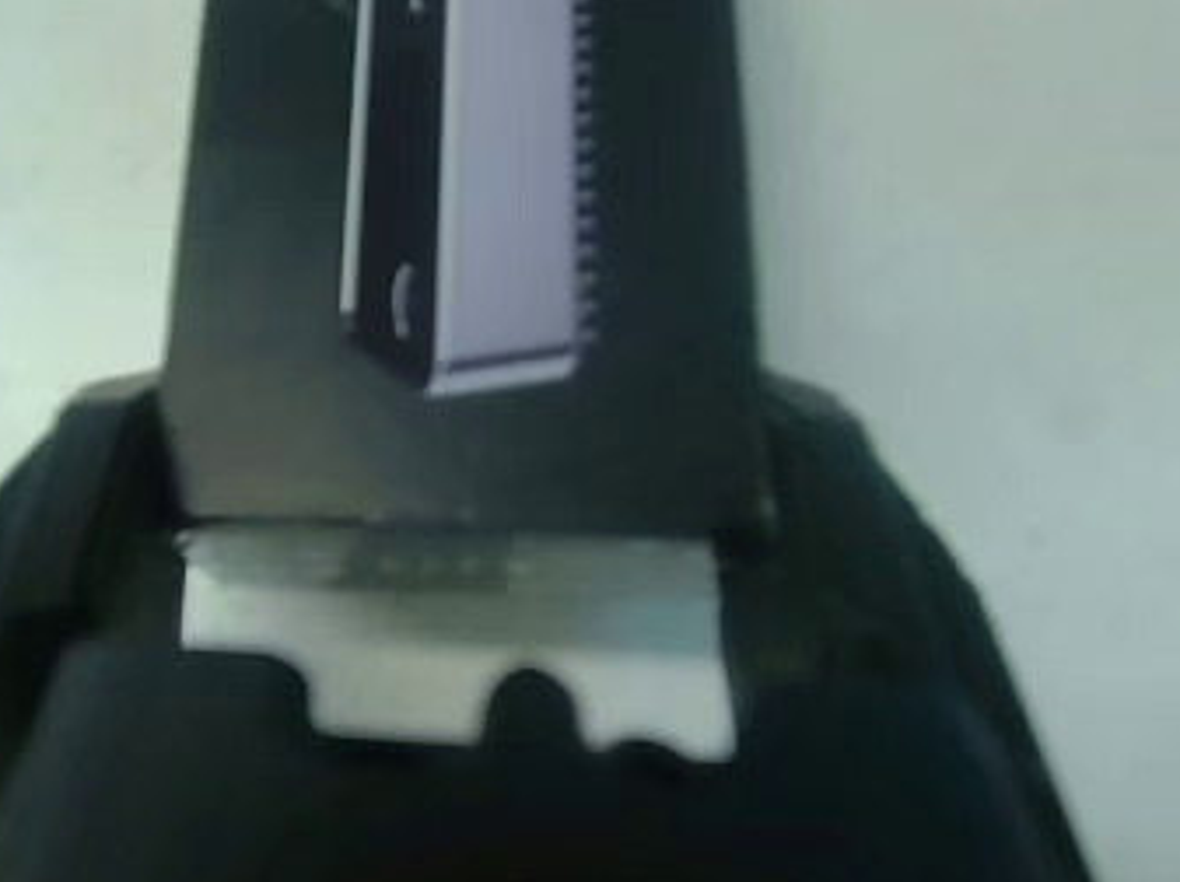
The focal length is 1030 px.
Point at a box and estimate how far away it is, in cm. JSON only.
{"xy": [463, 313], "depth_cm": 9.7}
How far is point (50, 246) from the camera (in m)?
0.131
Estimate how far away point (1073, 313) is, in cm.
13.2
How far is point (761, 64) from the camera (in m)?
0.137
